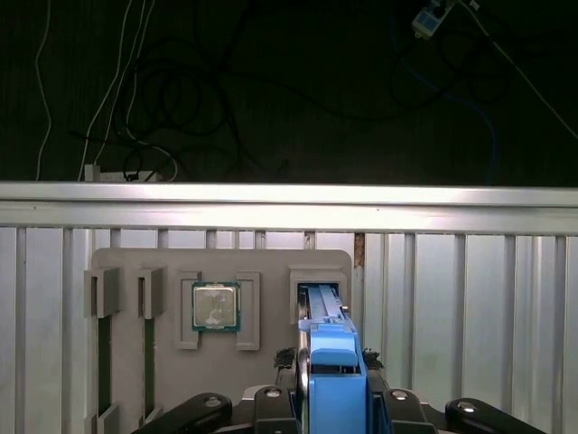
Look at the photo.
I need to know which is nearer the camera, the spot at (x=41, y=110) or the grey holder tray at (x=271, y=262). The grey holder tray at (x=271, y=262) sits closer.
The processor chip at (x=216, y=305) is it farther from camera than the disk at (x=331, y=357)? Yes.
i need the depth for the spot at (x=246, y=418) The spot at (x=246, y=418) sits about 4.1 inches away.
Compare the depth of the spot at (x=379, y=313) and the spot at (x=423, y=115). Which is farther? The spot at (x=423, y=115) is further.
depth from camera for the spot at (x=182, y=223) Its depth is about 11.4 inches.
